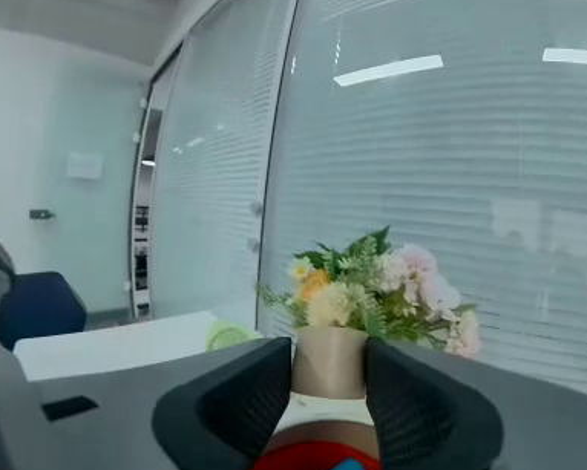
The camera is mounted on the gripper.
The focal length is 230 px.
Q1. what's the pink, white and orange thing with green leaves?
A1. a bunch of flowers

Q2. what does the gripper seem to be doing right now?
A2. holding a tan cylinder

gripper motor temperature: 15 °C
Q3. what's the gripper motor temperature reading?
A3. 15 °C

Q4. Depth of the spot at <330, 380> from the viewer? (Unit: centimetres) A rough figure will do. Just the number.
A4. 10

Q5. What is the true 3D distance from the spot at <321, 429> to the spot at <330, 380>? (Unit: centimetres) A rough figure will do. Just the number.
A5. 16

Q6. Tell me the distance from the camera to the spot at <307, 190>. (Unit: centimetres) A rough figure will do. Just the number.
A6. 49

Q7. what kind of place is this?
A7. an office with glass walls

